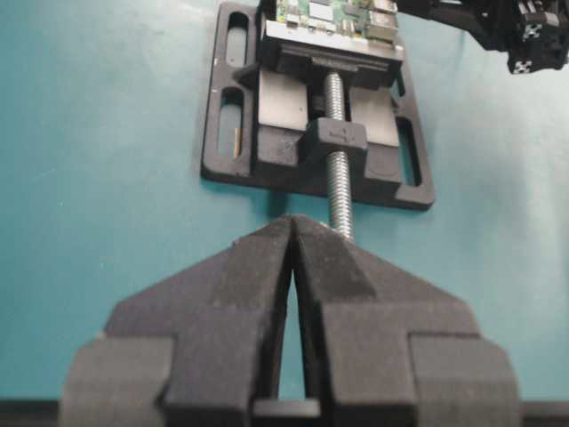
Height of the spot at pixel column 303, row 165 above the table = 29 millimetres
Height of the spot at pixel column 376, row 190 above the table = 17 millimetres
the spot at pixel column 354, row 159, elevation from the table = 43 millimetres
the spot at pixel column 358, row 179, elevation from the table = 25 millimetres
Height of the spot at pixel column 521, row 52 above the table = 96 millimetres
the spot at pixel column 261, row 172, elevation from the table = 17 millimetres
